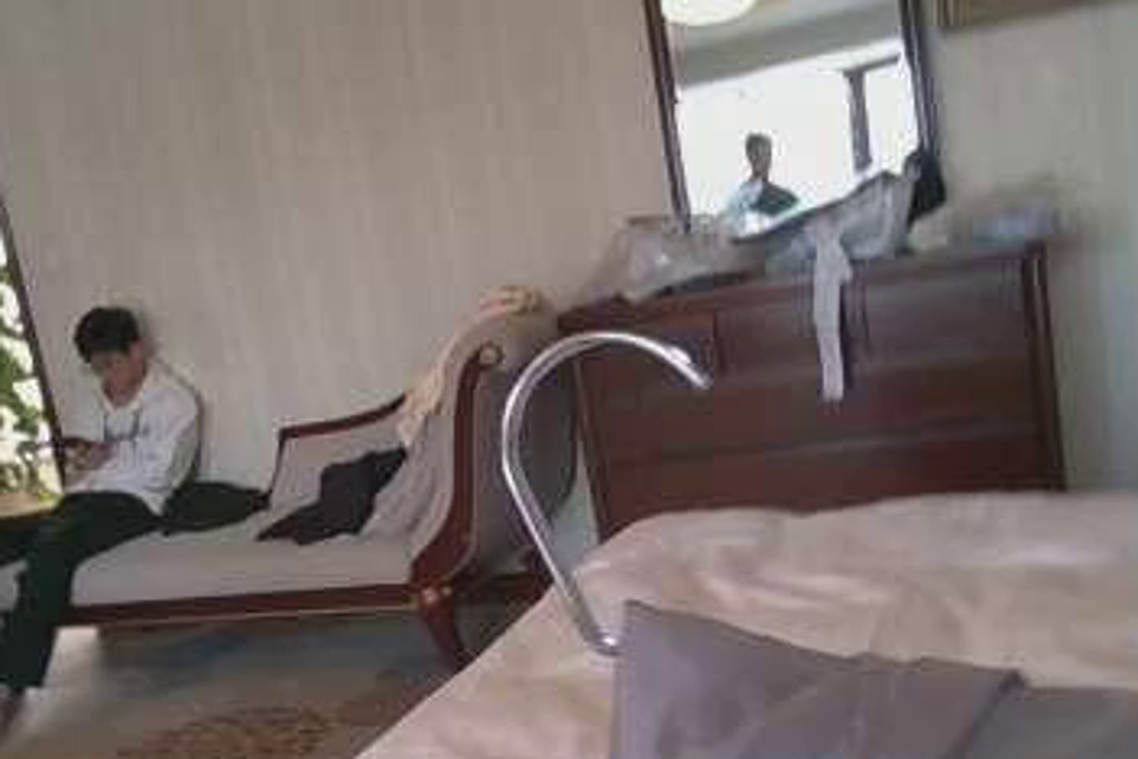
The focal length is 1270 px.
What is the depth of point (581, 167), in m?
3.657
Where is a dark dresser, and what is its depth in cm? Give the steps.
Location: (951, 348)
Opposite edges: (581, 412), (1051, 365)
Size in pixels = sqrt((1051 - 581)^2 + (412 - 365)^2) = 472 px
Real size ≈ 115.0 cm
Depth = focal length * real size / size in pixels = 1270 * 115.0 / 472 = 309.4 cm
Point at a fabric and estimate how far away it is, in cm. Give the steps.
Location: (150, 433)
Opposite edges: (127, 496), (161, 364)
Size in pixels = sqrt((161 - 127)^2 + (496 - 364)^2) = 136 px
Real size ≈ 47.6 cm
Depth = focal length * real size / size in pixels = 1270 * 47.6 / 136 = 444.5 cm
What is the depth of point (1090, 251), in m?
3.235
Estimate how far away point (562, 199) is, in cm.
370.6
